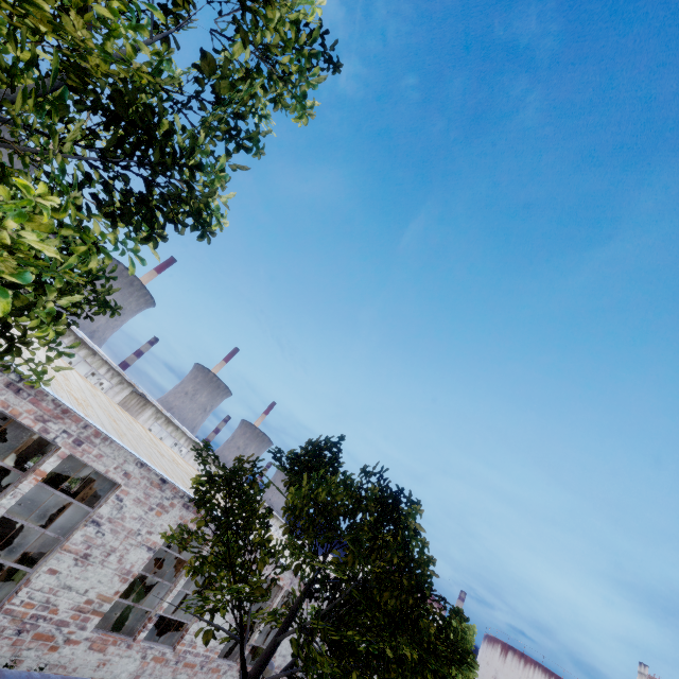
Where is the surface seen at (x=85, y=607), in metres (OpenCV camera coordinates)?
(-6.70, 7.06, 8.95)

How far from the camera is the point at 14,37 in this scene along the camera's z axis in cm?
280

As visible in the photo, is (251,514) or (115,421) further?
(115,421)

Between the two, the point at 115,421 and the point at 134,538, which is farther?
the point at 115,421

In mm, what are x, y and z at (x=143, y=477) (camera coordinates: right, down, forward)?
(-5500, 3890, 9539)

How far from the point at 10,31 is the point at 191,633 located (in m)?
16.0

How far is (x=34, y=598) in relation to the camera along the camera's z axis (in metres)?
8.01

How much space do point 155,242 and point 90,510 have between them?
330 inches

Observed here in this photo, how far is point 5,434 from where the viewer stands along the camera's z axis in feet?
53.3

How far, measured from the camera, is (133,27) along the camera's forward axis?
3.45 m

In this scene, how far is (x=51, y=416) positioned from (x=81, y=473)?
89.5 feet

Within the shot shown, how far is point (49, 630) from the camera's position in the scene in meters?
8.38

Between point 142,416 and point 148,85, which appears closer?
point 148,85

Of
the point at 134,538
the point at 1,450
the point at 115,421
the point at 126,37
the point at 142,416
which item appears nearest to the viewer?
the point at 126,37

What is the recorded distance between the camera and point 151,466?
31.0ft

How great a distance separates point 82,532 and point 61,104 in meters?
9.72

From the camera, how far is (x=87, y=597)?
8.95 m

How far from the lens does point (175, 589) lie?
11062 millimetres

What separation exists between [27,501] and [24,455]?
3.98m

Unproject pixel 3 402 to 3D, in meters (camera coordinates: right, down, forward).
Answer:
(-6.87, 1.29, 6.95)

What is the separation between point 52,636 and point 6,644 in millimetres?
939

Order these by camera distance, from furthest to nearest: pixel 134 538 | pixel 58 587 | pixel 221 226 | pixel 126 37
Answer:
pixel 134 538 > pixel 58 587 > pixel 221 226 > pixel 126 37

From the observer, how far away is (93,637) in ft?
30.4
